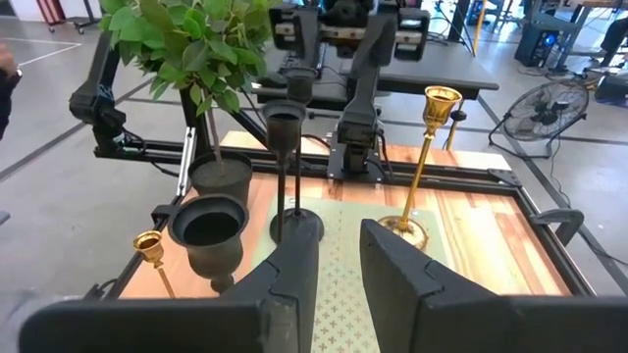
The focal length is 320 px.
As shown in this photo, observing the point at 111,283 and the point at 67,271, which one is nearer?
the point at 111,283

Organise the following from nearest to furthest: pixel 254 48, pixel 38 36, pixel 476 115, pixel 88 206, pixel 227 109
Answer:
pixel 254 48
pixel 227 109
pixel 88 206
pixel 476 115
pixel 38 36

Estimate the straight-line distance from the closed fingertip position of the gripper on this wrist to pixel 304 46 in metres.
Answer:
0.295

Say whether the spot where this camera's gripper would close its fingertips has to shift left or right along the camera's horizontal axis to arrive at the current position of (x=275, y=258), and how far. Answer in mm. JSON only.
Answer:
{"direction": "left", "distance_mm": 19}

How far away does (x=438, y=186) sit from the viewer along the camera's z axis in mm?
727

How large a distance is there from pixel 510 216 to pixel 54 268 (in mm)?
1852

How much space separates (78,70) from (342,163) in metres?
4.010

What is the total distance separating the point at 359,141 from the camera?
0.677 m

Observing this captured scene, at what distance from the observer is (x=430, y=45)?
1.197m

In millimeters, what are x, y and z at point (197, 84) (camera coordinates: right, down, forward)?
(-182, -150, 508)

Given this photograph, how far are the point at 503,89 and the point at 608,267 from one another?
8.291 ft

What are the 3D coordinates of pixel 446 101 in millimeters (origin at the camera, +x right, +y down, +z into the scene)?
(119, -67, 277)

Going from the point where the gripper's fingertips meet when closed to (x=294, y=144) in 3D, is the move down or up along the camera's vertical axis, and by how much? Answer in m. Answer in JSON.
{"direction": "up", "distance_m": 0.042}

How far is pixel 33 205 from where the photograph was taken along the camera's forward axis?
1805 millimetres

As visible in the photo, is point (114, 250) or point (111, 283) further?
point (114, 250)

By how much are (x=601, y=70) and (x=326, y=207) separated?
14.533 feet

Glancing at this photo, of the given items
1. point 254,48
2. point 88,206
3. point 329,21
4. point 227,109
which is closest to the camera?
point 329,21

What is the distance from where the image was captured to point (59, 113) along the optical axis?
2706 mm

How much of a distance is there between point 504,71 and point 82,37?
587.9cm

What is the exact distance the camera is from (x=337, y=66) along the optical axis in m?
1.151

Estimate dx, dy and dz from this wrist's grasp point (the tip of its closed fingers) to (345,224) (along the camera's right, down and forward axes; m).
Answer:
(0.058, 0.072, 0.520)

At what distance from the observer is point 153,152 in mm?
797

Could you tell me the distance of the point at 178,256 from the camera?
55.3cm

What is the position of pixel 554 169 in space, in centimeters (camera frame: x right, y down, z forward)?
(184.8, -7.0, 237.9)

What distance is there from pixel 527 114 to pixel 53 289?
10.230 ft

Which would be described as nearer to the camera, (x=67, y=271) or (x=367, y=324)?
(x=367, y=324)

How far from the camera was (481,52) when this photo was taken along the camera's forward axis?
15.542 feet
